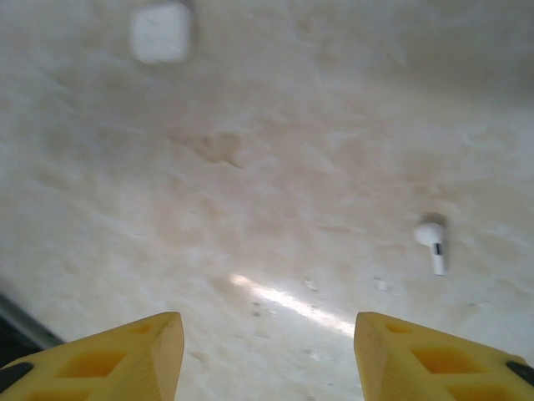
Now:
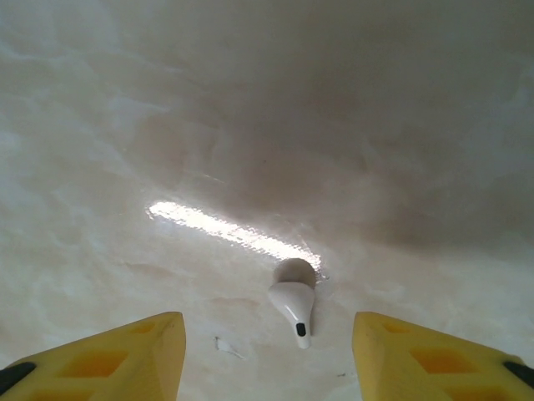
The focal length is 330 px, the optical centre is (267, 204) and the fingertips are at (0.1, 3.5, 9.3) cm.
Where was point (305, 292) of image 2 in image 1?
[438, 227]
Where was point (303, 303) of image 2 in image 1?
[438, 232]
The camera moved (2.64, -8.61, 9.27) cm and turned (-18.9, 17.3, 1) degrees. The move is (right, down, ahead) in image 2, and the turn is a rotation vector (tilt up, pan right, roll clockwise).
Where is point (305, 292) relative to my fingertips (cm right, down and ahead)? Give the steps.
Same point in image 1: (438, 227)
Lens distortion: small
With the camera's turn undone = (438, 227) rotated by (18.9, -17.3, -1) degrees = (328, 117)
Parallax in y = 117 − 292 = -175 px
Pixels from centre = 117 − 204 = -87 px
Depth = (focal length × move down − pixels from centre × move ahead) ÷ parallax = (330 × (-8.61) − (-87) × 9.27) ÷ (-175) = (-2841.3 − (-806.49)) ÷ (-175) = -2034.81 ÷ (-175) = 11.6 cm
Right of the camera = (x − centre x) × depth ÷ focal length = (305 − 267) × 11.6 ÷ 330 = 1.3 cm
Down from the camera = (y − centre y) × depth ÷ focal length = (292 − 204) × 11.6 ÷ 330 = 3.1 cm
Offset = (right, down, depth) − fingertips = (1.3, 3.1, 11.6) − (0.1, 3.5, 9.3) = (1.2, -0.4, 2.3) cm
Would the fingertips close on that exact spot? no
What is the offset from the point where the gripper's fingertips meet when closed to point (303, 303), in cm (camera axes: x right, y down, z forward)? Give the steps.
Same point in image 1: (438, 232)
Lens distortion: small
With the camera's turn undone = (438, 232) rotated by (18.9, -17.3, -1) degrees = (327, 121)
Parallax in y = 121 − 303 = -182 px
Pixels from centre = 121 − 204 = -83 px
Depth = (focal length × move down − pixels from centre × move ahead) ÷ parallax = (330 × (-8.61) − (-83) × 9.27) ÷ (-182) = (-2841.3 − (-769.41)) ÷ (-182) = -2071.89 ÷ (-182) = 11.4 cm
Right of the camera = (x − centre x) × depth ÷ focal length = (303 − 267) × 11.4 ÷ 330 = 1.2 cm
Down from the camera = (y − centre y) × depth ÷ focal length = (303 − 204) × 11.4 ÷ 330 = 3.4 cm
Offset = (right, down, depth) − fingertips = (1.2, 3.4, 11.4) − (0.1, 3.5, 9.3) = (1.1, -0.1, 2.1) cm
Would the fingertips close on that exact spot? no
